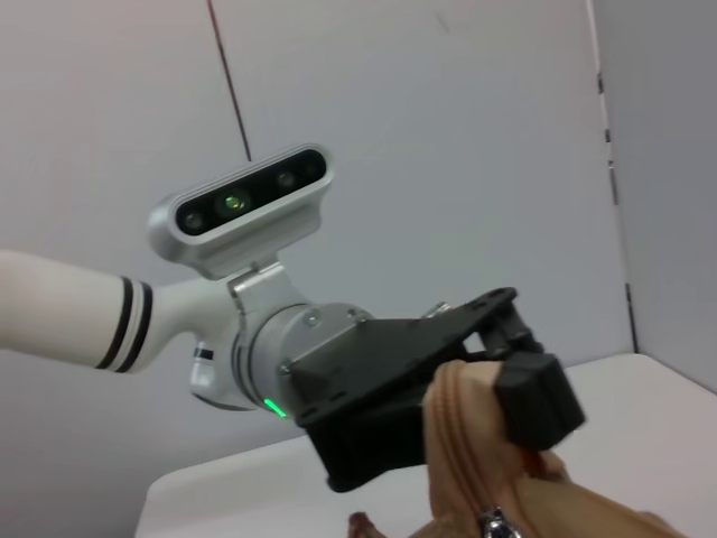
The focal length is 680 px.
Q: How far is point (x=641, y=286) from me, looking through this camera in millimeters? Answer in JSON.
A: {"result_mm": 805}
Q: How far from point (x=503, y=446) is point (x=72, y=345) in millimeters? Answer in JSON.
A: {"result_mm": 271}
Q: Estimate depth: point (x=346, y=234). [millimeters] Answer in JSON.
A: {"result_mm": 766}
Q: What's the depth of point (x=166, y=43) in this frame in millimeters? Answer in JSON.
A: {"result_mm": 696}
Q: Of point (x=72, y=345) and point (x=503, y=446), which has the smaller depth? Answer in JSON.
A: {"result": "point (x=503, y=446)"}
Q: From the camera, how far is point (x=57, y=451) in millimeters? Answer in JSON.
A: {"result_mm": 781}
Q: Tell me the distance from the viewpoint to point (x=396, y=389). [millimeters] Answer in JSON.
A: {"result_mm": 216}
